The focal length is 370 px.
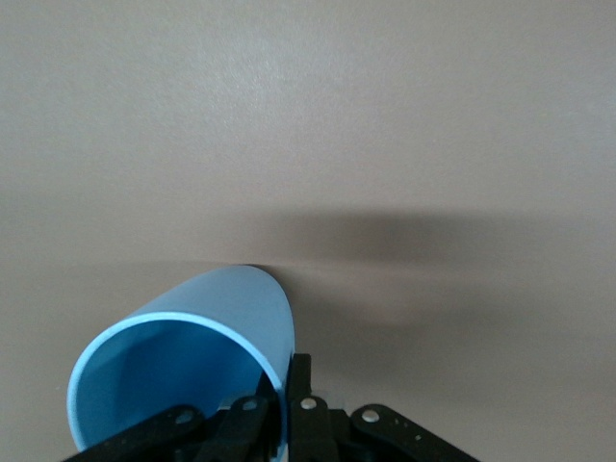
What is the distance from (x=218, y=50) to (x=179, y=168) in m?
0.067

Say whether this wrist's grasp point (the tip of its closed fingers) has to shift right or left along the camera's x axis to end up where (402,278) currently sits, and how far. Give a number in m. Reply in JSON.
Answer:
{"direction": "right", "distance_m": 0.065}

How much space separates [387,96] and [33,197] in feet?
0.702

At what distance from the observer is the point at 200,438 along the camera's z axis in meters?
0.108

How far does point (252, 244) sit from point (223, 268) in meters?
0.022

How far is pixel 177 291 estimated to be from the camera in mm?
155

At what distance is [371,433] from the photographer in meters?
0.102

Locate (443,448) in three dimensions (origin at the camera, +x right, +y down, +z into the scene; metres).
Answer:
(0.034, 0.055, 0.095)

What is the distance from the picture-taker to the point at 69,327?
241 millimetres

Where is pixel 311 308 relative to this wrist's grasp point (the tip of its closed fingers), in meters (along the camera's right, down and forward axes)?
(0.011, -0.017, 0.065)

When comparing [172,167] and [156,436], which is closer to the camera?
[156,436]

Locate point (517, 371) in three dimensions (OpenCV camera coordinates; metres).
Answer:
(0.130, 0.086, 0.233)

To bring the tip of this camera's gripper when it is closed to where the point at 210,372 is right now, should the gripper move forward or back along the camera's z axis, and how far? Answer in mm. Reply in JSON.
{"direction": "forward", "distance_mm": 37}

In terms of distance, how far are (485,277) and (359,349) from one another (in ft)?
0.289

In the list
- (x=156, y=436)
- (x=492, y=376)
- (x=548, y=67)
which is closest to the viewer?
(x=156, y=436)

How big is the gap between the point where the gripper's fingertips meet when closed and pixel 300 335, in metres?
0.071

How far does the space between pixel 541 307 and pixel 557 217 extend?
0.182ft

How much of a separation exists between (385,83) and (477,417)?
217 millimetres

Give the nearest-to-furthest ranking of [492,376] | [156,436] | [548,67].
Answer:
[156,436]
[548,67]
[492,376]

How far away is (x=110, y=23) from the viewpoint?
196 millimetres

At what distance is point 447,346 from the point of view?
232mm

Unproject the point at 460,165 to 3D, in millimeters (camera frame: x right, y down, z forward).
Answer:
(82, -39, 205)

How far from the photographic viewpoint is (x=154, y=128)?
0.208 meters

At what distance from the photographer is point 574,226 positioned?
0.689ft

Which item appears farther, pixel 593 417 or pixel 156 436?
pixel 593 417

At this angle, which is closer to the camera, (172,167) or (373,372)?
(172,167)

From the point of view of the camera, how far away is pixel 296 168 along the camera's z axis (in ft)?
0.690
